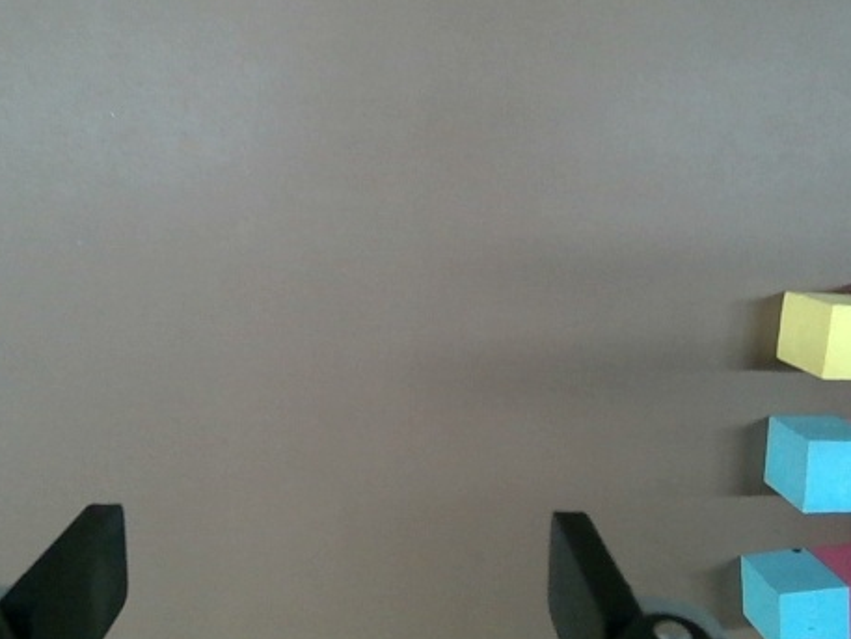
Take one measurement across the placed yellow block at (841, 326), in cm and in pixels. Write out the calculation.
Real span ≈ 6.6 cm
Edge pixels: (836, 378), (845, 294)
Span in pixels = √((845 - 836)² + (378 - 294)²) = 84 px
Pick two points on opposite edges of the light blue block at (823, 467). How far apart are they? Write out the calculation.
Real span ≈ 8.2 cm
Edge pixels: (823, 416), (823, 511)
Span in pixels = 511 - 416 = 95 px
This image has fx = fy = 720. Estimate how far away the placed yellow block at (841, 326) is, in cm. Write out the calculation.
Distance from the camera = focal length · real span / span in pixels = 720 · 6.6 / 84 = 56.6 cm
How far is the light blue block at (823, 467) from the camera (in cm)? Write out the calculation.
Distance from the camera = focal length · real span / span in pixels = 720 · 8.2 / 95 = 62.1 cm
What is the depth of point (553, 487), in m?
0.631
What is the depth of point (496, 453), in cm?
62.5
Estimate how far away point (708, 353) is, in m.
0.620
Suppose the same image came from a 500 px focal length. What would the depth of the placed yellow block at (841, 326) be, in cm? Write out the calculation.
Distance from the camera = focal length · real span / span in pixels = 500 · 6.6 / 84 = 39.3 cm
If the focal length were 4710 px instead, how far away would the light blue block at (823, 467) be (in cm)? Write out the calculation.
Distance from the camera = focal length · real span / span in pixels = 4710 · 8.2 / 95 = 406.5 cm
